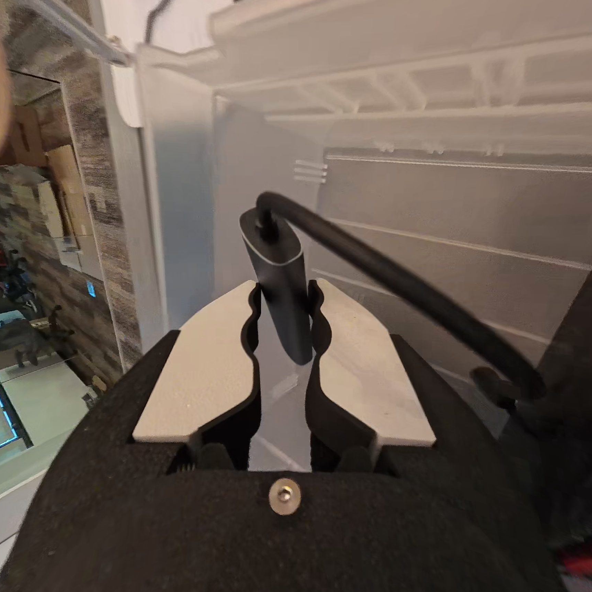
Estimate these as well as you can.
| camera range to the translucent bin wall located at 423,204 | 14.4 cm |
| the spot at 7,487 vs the slim dark grey USB hub located at 276,279 farther | the spot at 7,487 |
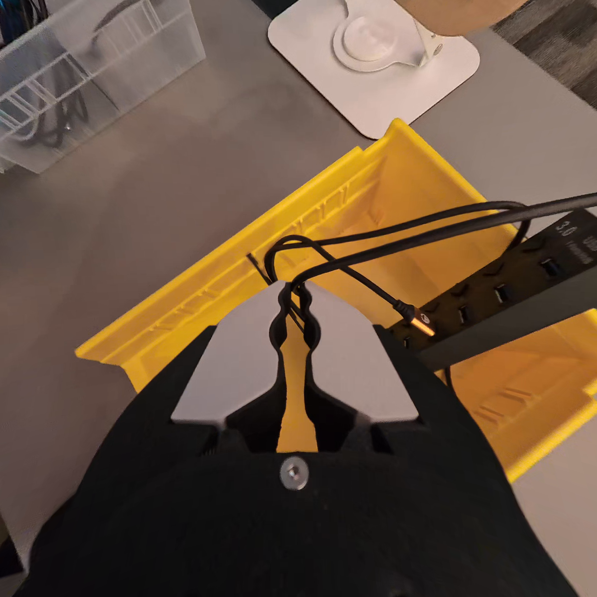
| camera range to the hub located at 504,290 | 13.8 cm |
| the spot at 146,300 vs the spot at 55,82 farther | the spot at 55,82 |
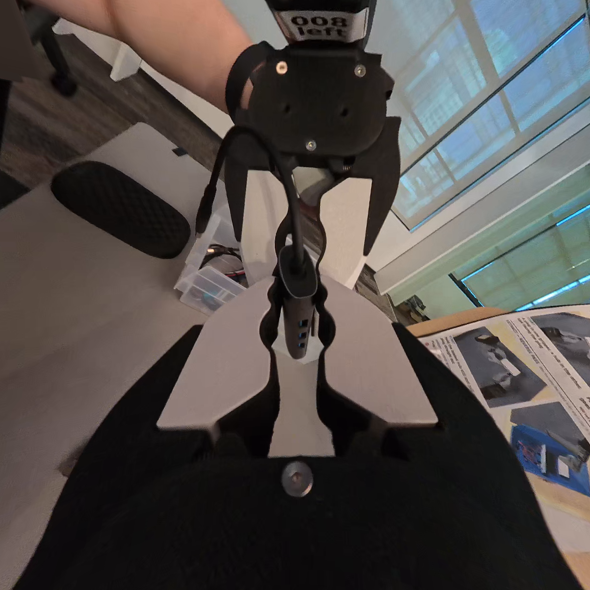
| camera range to the printed instruction sheet located at 533,388 | 35.7 cm |
| the spot at 446,133 vs the spot at 405,238 farther | the spot at 405,238 |
